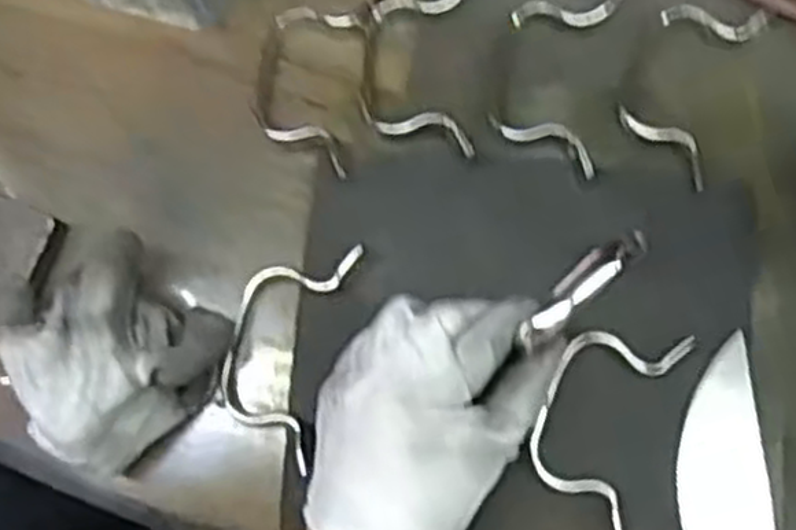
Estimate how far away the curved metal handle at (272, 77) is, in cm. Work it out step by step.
Endpoints: (352, 13), (336, 178)
Real size ≈ 8.0 cm
Size in the image = √((352 - 336)² + (178 - 13)²) = 166 px
Focal length ≈ 1030 px
Distance = focal length × real size / size in the image = 1030 × 8.0 / 166 = 49.6 cm
